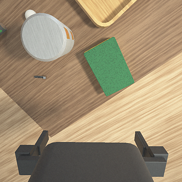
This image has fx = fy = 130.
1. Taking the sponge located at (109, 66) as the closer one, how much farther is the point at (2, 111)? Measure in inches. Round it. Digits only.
3
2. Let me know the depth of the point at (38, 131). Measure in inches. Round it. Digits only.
15
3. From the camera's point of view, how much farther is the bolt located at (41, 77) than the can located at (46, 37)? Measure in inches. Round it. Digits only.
5
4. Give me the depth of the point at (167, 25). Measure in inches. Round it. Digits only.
12
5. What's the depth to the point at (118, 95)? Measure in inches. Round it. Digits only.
14
